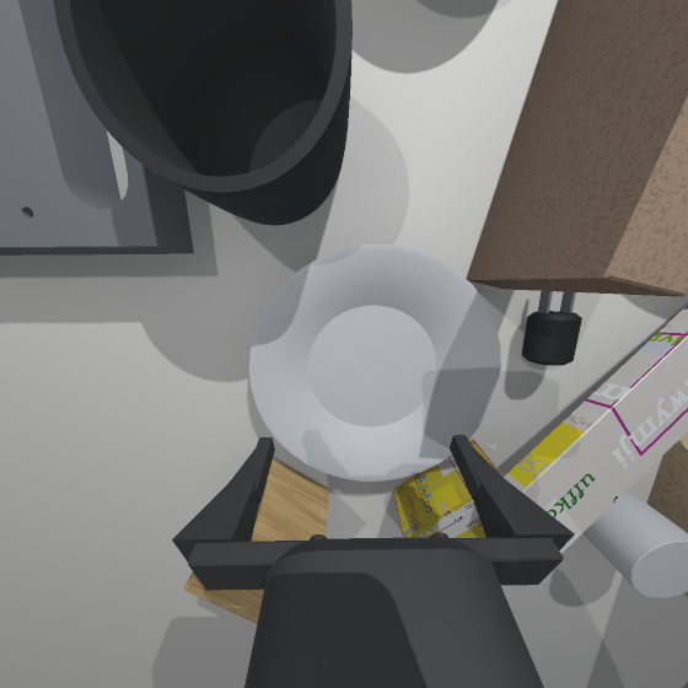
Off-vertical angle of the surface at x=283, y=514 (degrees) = 0
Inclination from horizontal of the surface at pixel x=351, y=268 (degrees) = 21
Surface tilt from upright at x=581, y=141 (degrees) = 0
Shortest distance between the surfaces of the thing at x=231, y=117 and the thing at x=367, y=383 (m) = 0.02
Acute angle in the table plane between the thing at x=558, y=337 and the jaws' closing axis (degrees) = 88
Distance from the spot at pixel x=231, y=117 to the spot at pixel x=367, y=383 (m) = 0.16
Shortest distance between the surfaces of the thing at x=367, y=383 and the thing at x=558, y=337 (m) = 0.02
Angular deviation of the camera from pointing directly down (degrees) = 14
